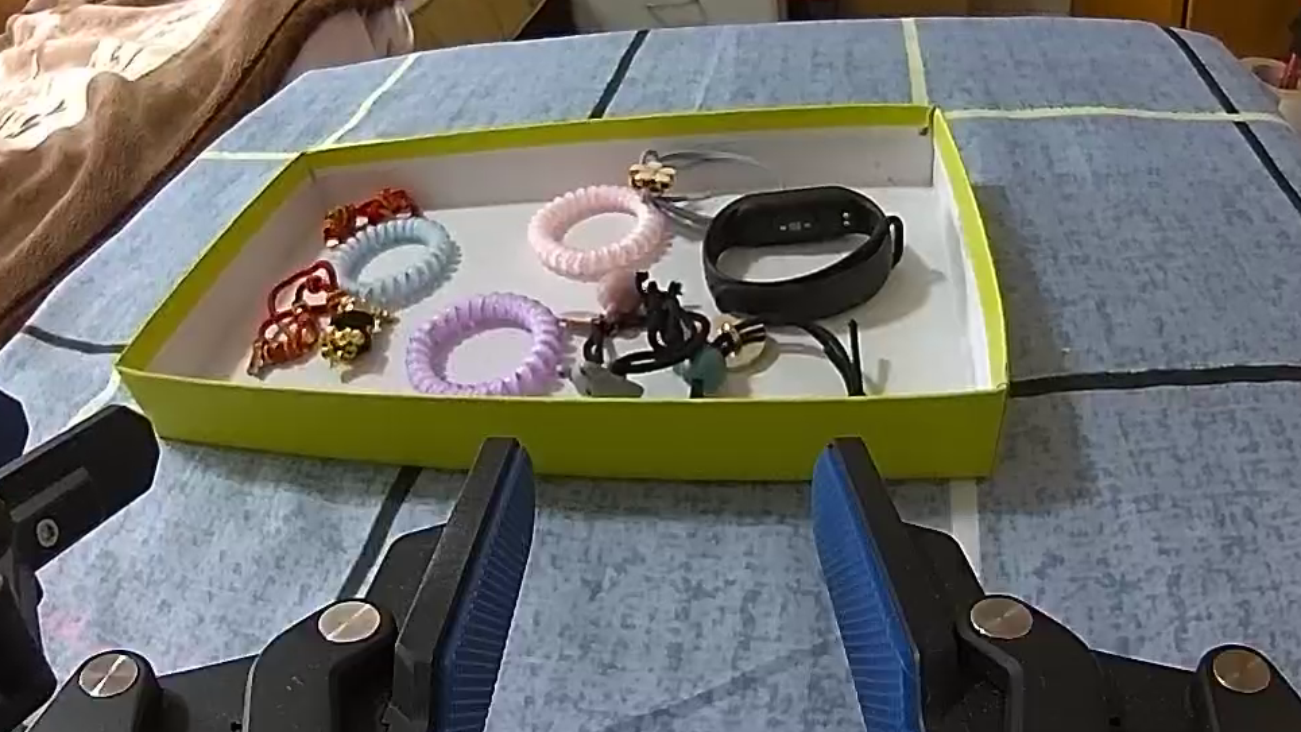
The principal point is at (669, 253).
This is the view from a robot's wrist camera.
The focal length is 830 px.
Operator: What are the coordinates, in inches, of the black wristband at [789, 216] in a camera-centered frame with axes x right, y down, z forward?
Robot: 1.6, -0.5, 11.1
